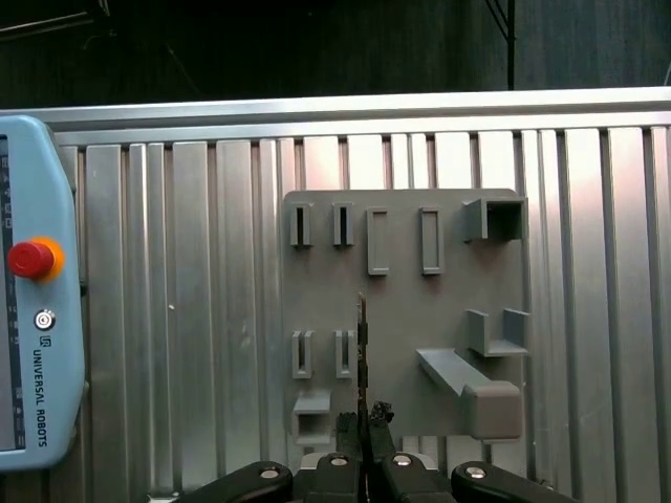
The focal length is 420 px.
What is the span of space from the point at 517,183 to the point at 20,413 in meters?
0.469

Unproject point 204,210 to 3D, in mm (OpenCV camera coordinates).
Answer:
(-115, -42, 371)

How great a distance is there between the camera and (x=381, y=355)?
1.193 ft

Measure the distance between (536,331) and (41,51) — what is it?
4.901ft

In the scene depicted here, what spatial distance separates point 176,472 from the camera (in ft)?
1.209

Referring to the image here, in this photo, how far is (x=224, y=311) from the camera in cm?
37.0

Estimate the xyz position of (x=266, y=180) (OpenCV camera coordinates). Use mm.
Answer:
(-60, -68, 372)

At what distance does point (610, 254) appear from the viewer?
1.222 feet

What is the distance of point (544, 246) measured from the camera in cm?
37.1

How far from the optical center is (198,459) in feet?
1.208

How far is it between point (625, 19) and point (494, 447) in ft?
4.708

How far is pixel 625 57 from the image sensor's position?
1225 millimetres

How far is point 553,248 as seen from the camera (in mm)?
370

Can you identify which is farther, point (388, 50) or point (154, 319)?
point (388, 50)

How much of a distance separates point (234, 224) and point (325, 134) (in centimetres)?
11.5

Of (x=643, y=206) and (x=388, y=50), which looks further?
(x=388, y=50)

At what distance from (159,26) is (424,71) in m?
0.783

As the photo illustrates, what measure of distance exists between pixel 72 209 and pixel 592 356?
0.469 metres

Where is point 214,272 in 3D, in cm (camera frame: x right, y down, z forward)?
(-10.6, 1.4, 37.0)

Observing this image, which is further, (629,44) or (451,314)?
(629,44)

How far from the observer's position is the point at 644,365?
0.368 metres
